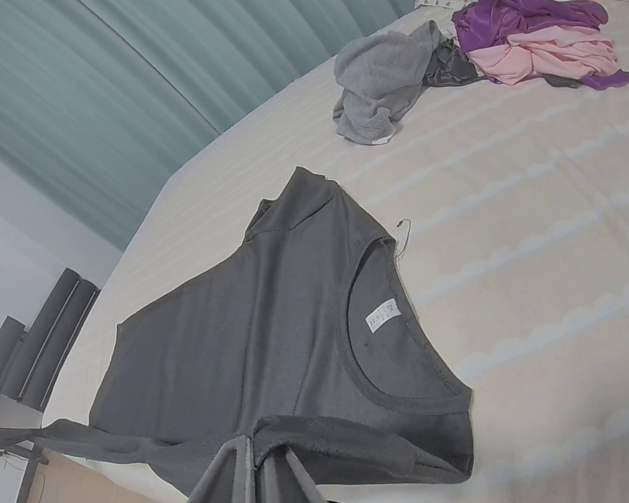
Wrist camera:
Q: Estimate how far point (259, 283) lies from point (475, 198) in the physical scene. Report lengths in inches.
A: It comes to 10.6 inches.
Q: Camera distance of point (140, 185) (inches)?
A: Estimated at 73.2 inches.
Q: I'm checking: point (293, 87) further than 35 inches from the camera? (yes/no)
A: Yes
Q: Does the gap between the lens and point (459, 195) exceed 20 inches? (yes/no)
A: No
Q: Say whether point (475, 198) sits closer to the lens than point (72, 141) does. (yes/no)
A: Yes
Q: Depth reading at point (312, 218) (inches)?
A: Close to 15.8 inches.
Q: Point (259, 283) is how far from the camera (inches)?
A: It's about 14.1 inches away.
